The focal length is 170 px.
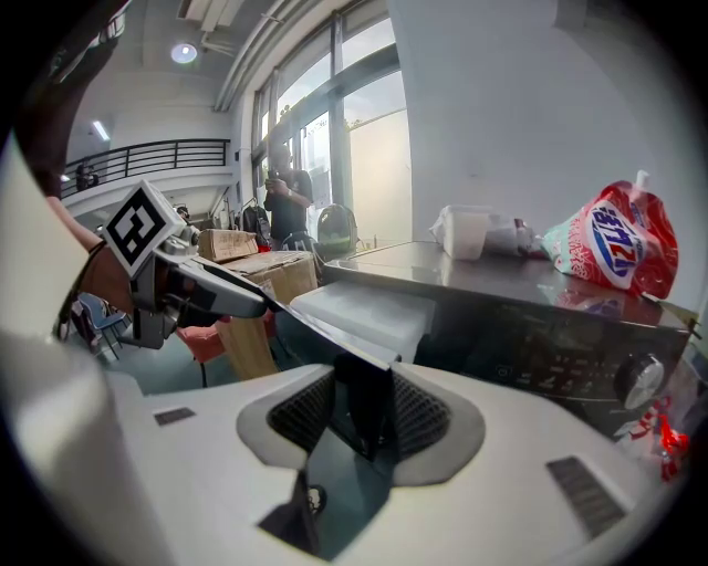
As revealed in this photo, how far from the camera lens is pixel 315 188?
1879 millimetres

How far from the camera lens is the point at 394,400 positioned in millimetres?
83

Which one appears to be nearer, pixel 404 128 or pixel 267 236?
pixel 404 128

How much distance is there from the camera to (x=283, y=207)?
1377mm

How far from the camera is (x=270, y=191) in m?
1.305

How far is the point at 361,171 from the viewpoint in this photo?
57.82 inches

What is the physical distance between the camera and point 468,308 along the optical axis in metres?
0.145

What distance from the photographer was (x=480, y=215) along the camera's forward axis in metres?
0.231

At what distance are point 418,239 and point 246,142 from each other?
4202 mm

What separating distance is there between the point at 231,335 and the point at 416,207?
47.87 inches

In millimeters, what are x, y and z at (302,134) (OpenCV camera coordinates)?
(-805, -2017, 1775)

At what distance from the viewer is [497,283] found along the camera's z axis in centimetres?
15.7

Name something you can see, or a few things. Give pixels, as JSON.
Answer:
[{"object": "red detergent bag", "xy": [614, 243]}, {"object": "drawer", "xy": [365, 311]}]

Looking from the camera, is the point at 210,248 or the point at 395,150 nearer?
the point at 210,248

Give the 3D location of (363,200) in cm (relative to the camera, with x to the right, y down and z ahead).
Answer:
(2.1, -78.9, 153.7)

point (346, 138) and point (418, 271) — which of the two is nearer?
point (418, 271)

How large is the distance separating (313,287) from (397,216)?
1.001 m

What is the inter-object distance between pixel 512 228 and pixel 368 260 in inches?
13.10
